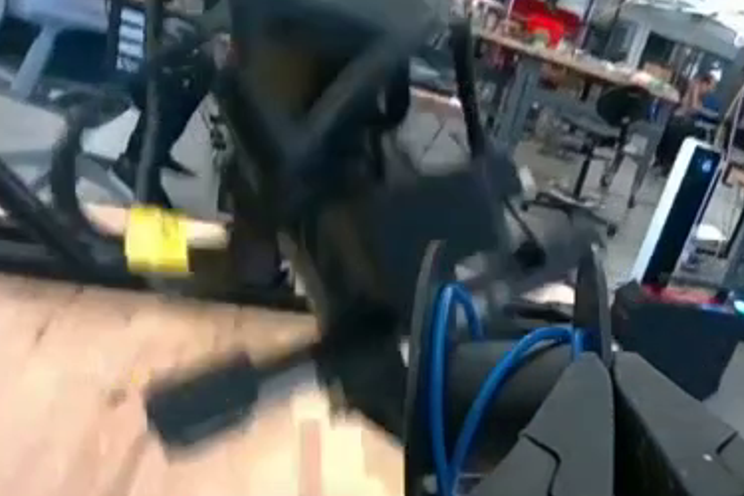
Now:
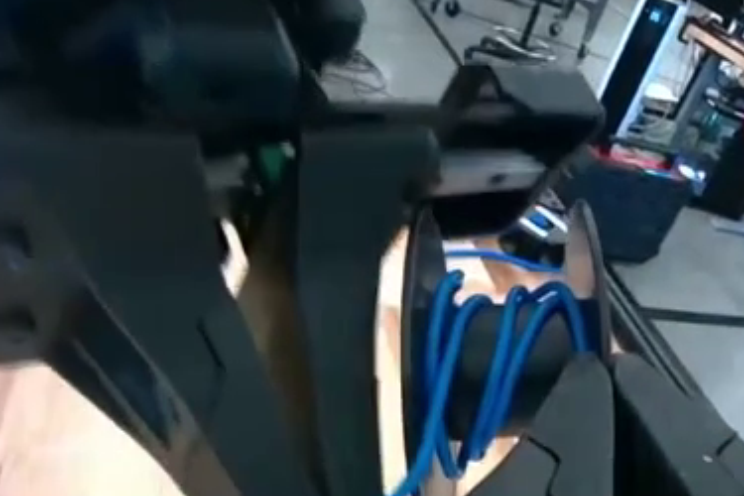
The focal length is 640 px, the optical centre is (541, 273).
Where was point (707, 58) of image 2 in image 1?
out of view
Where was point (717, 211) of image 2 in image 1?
out of view
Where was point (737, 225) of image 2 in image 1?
out of view
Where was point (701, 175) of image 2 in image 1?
out of view
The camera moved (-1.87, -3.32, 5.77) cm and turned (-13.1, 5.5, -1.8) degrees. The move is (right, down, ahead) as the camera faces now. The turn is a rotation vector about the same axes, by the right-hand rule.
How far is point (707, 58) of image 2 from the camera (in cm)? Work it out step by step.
Match in image 1: out of view, so can't triangulate
Estimated depth ~ 348.0 cm
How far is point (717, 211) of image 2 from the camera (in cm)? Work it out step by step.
Match in image 1: out of view, so can't triangulate
Estimated depth ~ 338.1 cm
